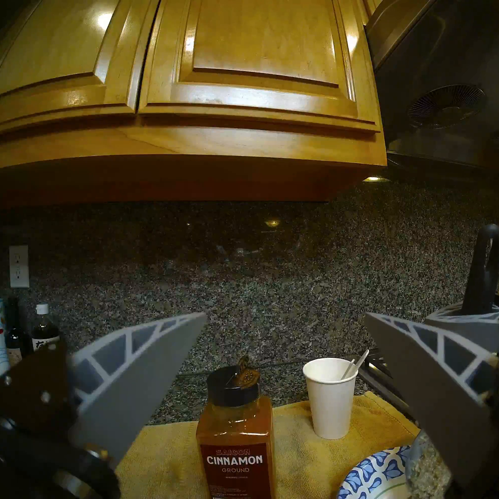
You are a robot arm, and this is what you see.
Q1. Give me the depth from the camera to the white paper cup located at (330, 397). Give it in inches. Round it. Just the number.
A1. 13

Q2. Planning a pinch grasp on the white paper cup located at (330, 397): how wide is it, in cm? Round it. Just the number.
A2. 7

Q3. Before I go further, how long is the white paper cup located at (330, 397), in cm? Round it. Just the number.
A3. 13

